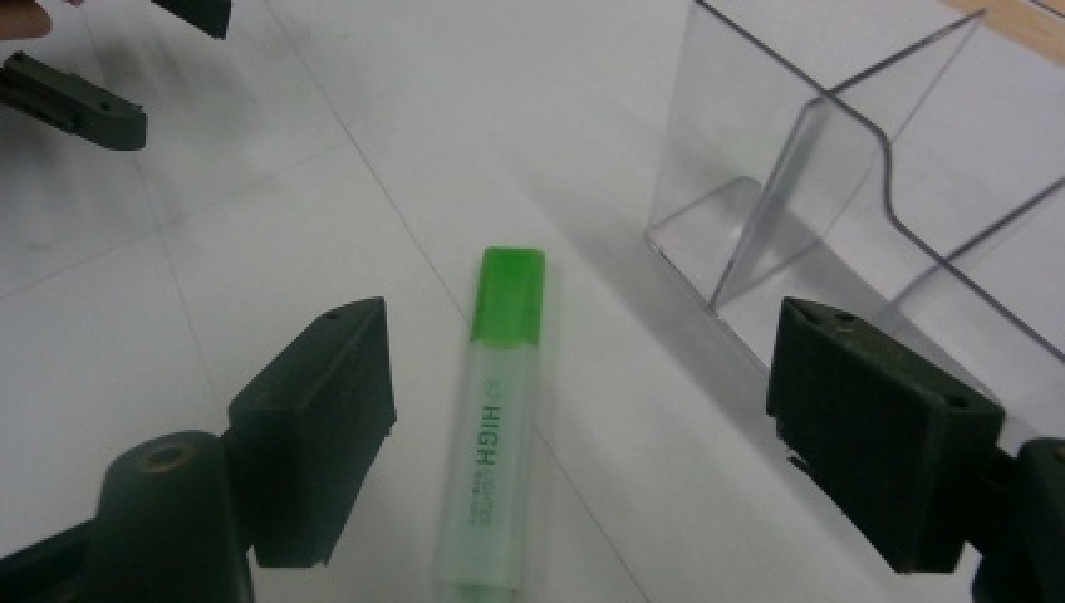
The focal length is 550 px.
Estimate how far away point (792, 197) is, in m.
0.141
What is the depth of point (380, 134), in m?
0.257
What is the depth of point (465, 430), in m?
0.171
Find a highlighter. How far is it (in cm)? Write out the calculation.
Pixel: (493, 415)
Edges: (459, 422), (529, 428)
Size in pixels = √((529 − 459)² + (428 − 422)²) = 70 px
True size ≈ 2.2 cm
Distance from the camera = focal length × true size ÷ size in pixels = 550 × 2.2 ÷ 70 = 17.3 cm
